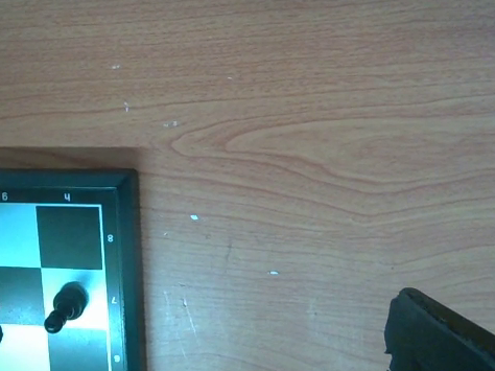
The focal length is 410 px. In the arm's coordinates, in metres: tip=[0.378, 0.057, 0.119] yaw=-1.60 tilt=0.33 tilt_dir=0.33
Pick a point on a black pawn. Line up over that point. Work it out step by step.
Black pawn: at (67, 307)
Spot straight below the gripper: (222, 198)
Error right in the picture ≈ -0.071 m
Error up in the picture ≈ -0.050 m
Picture right, in the arm's axes = (cos(yaw), sin(yaw)) = (cos(-1.60), sin(-1.60)) = (-0.029, -1.000)
Picture up, in the arm's axes = (-sin(yaw), cos(yaw)) = (1.000, -0.029)
Move = error right × picture right + error up × picture up = -0.071 × (-0.029, -1.000) + (-0.050) × (1.000, -0.029) = (-0.048, 0.072) m
New position = tip + move = (0.378, 0.057) + (-0.048, 0.072) = (0.330, 0.129) m
Distance to move = √((-0.048)² + 0.072²) = 0.087 m
Already lined up (within 0.02 m)? 0.087 ≥ 0.02, so no
